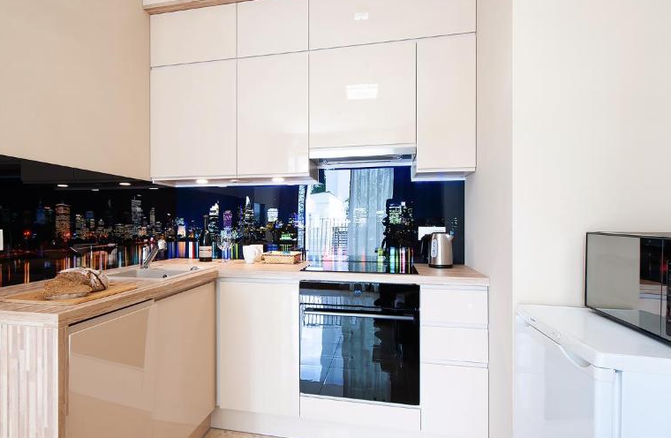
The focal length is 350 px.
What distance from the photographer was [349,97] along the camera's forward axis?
2246 millimetres

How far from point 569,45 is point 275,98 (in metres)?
1.57

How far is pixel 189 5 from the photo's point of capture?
240cm

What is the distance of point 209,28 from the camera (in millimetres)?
2420

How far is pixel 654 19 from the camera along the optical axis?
57.7 inches

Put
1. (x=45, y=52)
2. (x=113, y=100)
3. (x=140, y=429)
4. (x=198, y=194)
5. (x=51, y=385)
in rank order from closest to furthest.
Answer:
(x=51, y=385) < (x=140, y=429) < (x=45, y=52) < (x=113, y=100) < (x=198, y=194)

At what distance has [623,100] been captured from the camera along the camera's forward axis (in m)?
1.46

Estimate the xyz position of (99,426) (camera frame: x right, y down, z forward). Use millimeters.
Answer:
(-856, 753, 1168)

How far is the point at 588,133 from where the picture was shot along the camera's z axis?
1467mm

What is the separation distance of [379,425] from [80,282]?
5.35ft

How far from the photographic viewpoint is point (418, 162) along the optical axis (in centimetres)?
215

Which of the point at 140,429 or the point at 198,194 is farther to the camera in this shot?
the point at 198,194

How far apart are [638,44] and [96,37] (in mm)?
2599

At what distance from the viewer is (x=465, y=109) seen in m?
2.14

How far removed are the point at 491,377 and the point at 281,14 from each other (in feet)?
8.13

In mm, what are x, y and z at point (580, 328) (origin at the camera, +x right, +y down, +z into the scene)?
(750, 341, 1090)

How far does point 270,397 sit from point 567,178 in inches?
73.6

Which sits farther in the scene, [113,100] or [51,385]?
[113,100]

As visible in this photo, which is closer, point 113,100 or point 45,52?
point 45,52

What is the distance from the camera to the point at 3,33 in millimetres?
1483

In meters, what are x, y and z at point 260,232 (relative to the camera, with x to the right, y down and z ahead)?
(-0.59, 0.12, 2.67)

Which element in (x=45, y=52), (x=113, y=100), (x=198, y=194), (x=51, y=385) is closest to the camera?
(x=51, y=385)

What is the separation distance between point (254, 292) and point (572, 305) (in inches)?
61.9
